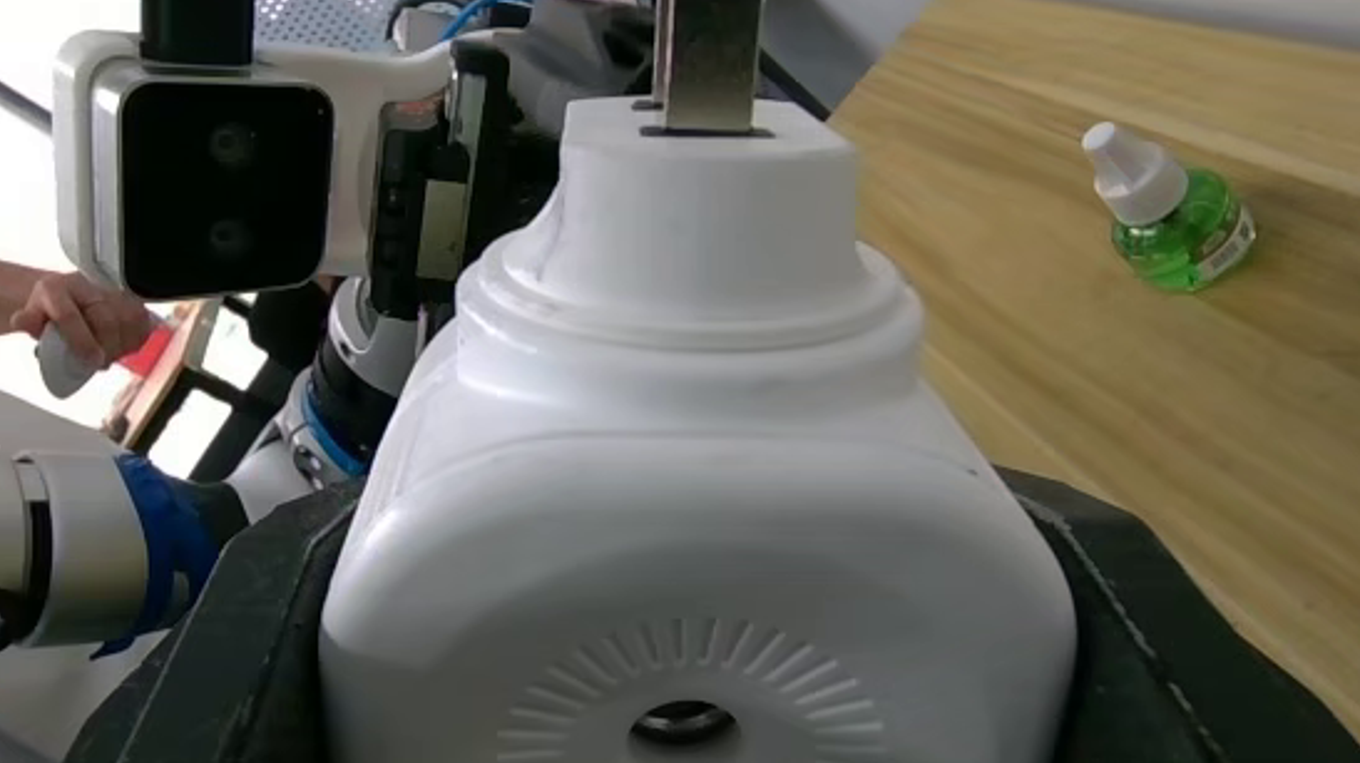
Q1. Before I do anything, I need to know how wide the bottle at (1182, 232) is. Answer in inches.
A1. I'd say 2.0 inches.

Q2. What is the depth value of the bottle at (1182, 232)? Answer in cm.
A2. About 41.3 centimeters from the camera.

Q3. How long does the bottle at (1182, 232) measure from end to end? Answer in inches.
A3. Roughly 2.9 inches.

